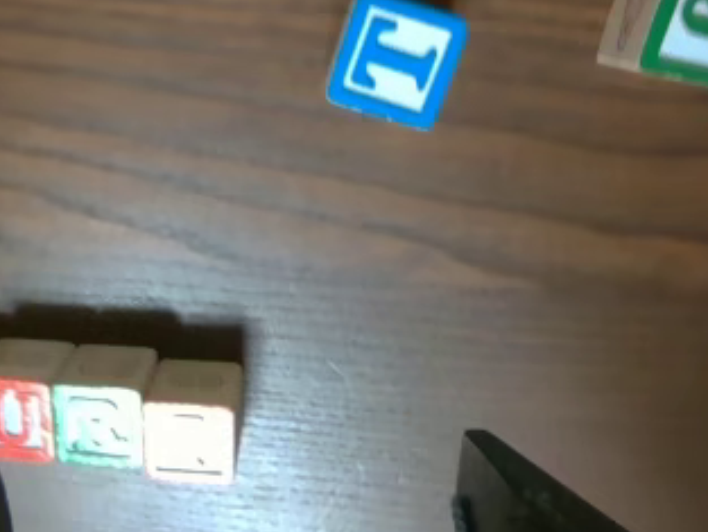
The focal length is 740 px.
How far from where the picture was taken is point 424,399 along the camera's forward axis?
10.53 inches

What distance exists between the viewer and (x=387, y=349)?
26.0 cm

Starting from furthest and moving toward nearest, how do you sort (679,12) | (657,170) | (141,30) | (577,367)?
(577,367) → (657,170) → (141,30) → (679,12)

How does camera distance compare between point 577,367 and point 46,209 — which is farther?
point 577,367

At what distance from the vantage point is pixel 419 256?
0.817ft

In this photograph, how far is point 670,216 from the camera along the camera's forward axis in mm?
249

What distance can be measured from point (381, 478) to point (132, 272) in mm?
118

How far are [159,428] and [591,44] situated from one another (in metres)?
0.177

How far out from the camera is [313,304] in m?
0.253

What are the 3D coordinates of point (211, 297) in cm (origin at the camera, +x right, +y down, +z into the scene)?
(-5.0, 1.1, 25.1)

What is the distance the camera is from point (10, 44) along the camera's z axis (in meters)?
0.217

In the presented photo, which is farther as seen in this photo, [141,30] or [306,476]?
[306,476]

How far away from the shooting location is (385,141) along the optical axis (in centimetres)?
23.5

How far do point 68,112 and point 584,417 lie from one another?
0.665 feet

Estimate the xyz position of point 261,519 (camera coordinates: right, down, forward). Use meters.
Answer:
(-0.036, 0.097, 0.283)

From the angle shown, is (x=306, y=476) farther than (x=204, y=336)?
Yes

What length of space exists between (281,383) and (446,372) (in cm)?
5.7

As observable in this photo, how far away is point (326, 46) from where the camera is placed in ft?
0.736

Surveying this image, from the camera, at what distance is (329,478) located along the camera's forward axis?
277 mm

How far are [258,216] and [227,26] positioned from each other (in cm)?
6.2

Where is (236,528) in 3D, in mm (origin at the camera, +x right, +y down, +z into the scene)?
(-46, 101, 284)

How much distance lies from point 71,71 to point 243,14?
58mm

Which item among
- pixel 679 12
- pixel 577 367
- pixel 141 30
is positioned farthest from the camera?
pixel 577 367
